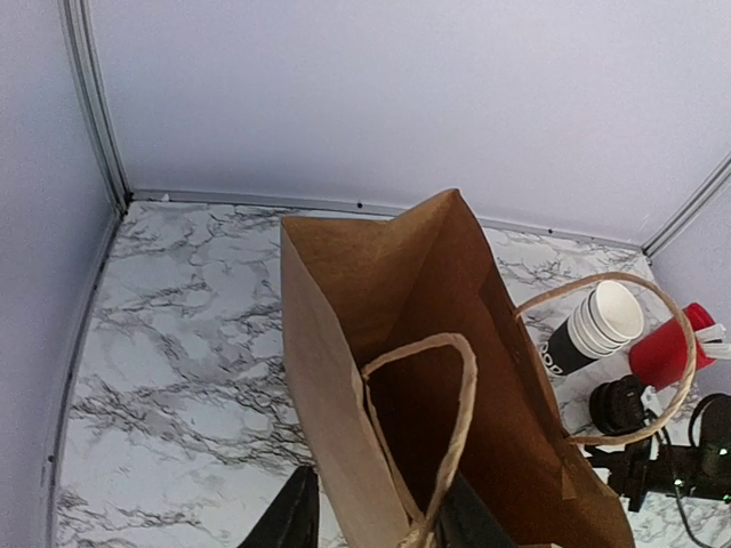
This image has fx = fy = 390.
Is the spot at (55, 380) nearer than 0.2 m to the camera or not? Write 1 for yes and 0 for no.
0
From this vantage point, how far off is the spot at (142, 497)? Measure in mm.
339 mm
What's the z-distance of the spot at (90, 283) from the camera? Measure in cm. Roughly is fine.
49 cm
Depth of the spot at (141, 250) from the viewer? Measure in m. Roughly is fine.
0.51 m
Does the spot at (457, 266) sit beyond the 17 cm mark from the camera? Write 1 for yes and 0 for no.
1
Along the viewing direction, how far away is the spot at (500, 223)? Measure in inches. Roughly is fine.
28 in
